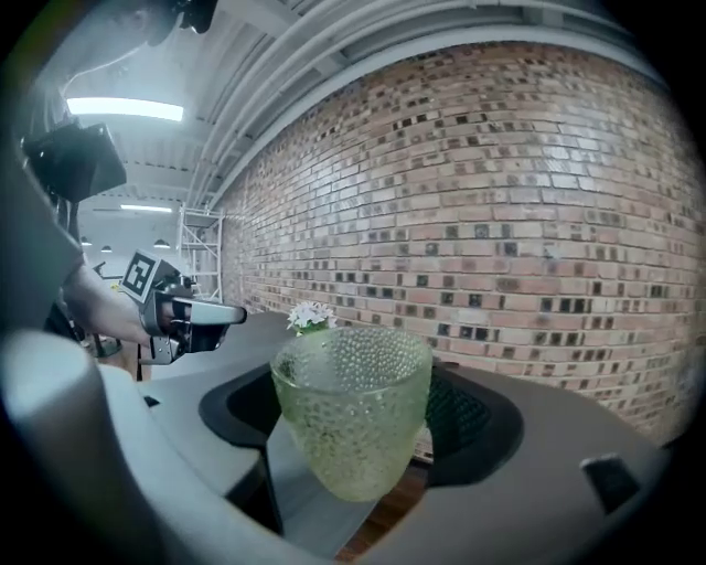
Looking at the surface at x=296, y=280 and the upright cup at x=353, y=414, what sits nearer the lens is the upright cup at x=353, y=414.
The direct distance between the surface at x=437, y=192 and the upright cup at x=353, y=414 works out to 27.7 inches.
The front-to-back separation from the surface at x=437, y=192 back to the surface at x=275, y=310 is 26.0 inches.
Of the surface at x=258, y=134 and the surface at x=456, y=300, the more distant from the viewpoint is the surface at x=258, y=134.
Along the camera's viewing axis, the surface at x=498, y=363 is 17.8 inches out.
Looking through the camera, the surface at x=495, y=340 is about 18.1 inches away.
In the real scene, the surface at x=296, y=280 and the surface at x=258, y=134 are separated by 76.3 inches, point to point.
